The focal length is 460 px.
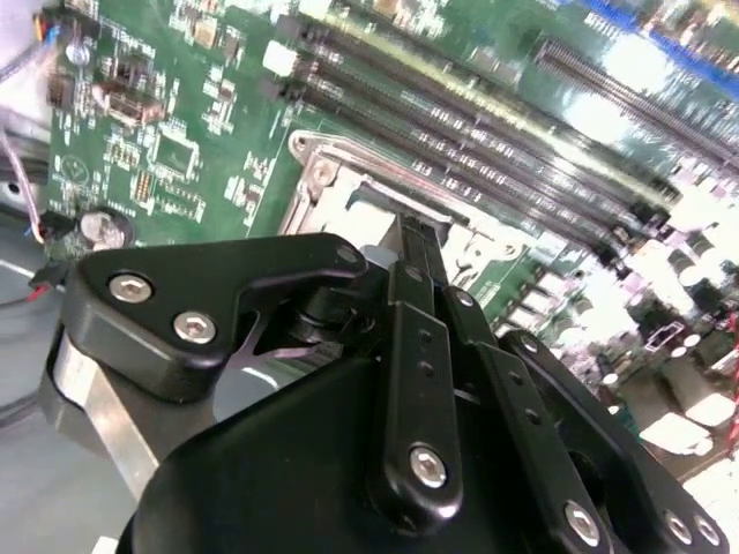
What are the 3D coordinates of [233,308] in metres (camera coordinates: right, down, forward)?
(-0.024, 0.006, 0.081)

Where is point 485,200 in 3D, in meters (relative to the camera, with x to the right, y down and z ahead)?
(0.046, -0.029, 0.178)

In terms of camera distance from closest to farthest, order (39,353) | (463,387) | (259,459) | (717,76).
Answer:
(259,459) < (463,387) < (717,76) < (39,353)

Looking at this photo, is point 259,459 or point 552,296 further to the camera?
point 552,296

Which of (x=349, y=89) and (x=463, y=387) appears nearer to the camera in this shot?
(x=463, y=387)

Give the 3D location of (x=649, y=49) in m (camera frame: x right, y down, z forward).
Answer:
(0.090, -0.072, 0.145)

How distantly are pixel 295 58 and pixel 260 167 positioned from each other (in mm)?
51

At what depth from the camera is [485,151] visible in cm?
16.7

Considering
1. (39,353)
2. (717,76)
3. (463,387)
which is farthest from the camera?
(39,353)

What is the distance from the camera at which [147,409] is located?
7.0 cm

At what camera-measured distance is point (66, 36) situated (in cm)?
15.0

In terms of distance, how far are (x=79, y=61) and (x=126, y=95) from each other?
2.5 cm

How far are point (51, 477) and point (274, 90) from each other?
158mm

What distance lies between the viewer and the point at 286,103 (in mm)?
169

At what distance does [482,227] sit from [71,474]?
182 millimetres

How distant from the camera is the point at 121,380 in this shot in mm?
72

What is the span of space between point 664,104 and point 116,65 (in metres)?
0.191

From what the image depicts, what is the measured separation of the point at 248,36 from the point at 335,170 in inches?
2.15

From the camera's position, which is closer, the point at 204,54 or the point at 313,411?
the point at 313,411

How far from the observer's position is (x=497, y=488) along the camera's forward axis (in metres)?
0.074

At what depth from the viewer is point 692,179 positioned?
0.164 meters

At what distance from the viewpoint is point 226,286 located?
0.085 meters

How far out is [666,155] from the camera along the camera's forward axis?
6.34 inches
